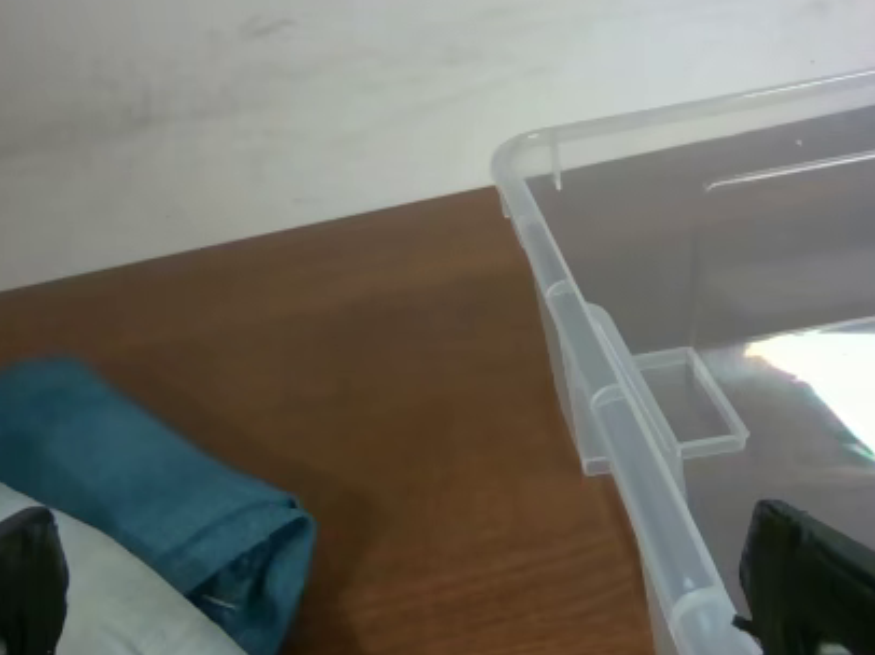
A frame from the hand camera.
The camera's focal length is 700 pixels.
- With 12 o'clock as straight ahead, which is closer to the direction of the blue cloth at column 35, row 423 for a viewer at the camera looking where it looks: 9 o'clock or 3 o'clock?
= 9 o'clock
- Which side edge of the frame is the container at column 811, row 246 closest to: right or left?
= right
